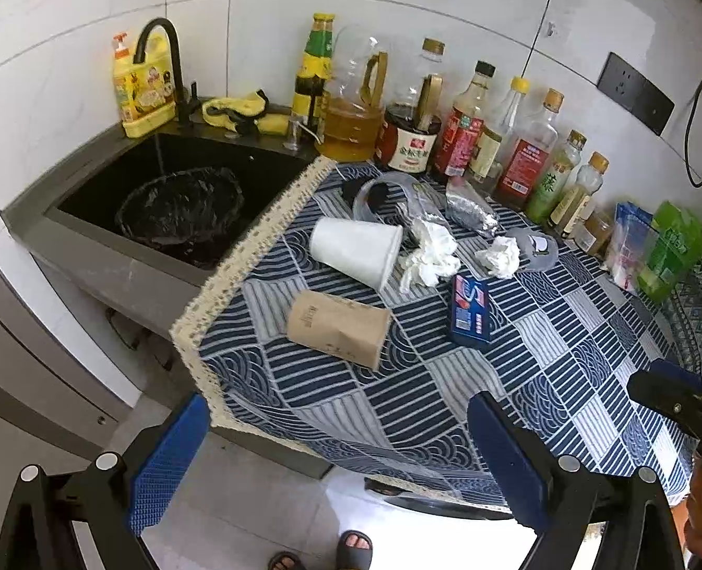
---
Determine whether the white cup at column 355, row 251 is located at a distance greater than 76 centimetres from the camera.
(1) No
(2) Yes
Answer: 1
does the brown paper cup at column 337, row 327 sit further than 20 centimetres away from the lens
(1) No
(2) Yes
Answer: 2
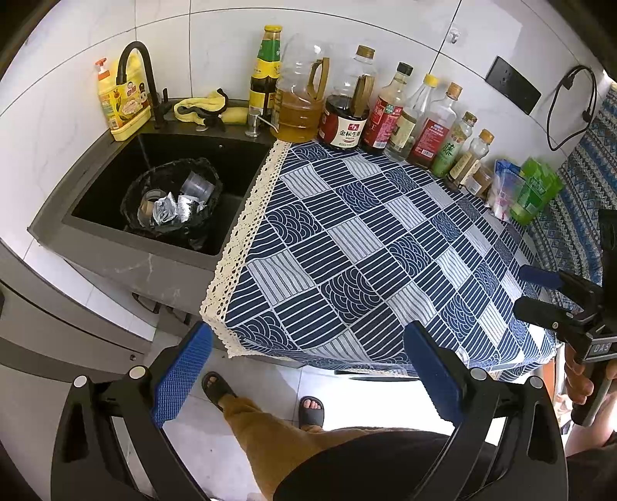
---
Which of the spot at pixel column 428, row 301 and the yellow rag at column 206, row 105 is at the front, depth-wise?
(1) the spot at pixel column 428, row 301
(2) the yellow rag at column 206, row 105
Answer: 1
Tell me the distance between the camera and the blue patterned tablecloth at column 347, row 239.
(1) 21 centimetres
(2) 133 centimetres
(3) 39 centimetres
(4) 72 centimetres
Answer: 3
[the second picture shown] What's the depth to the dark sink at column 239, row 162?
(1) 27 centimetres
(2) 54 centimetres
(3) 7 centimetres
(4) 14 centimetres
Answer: 2
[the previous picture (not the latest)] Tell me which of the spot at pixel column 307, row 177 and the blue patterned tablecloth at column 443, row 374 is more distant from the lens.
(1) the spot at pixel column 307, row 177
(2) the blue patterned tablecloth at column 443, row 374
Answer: 1
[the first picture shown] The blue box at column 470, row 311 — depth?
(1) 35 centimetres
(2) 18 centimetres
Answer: 1
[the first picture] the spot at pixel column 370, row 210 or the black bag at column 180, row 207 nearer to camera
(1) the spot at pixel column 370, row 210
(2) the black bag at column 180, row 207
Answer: 1
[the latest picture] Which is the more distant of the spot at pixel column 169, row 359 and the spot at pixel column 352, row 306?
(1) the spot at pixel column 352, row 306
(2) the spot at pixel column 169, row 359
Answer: 1
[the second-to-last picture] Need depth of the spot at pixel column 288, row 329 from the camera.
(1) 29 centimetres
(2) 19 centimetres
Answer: 1
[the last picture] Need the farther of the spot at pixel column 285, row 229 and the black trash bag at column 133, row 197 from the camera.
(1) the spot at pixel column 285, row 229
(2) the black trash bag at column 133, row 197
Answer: 2
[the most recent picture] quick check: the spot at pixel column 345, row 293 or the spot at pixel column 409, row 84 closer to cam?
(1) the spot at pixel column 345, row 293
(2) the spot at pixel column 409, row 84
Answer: 1
